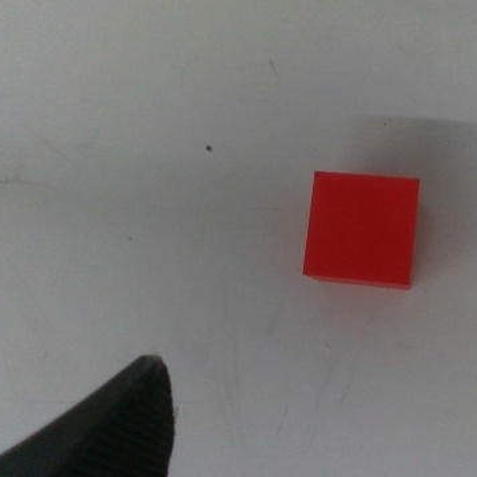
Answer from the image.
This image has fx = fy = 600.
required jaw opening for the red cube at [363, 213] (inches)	1.9
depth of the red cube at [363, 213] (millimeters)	280
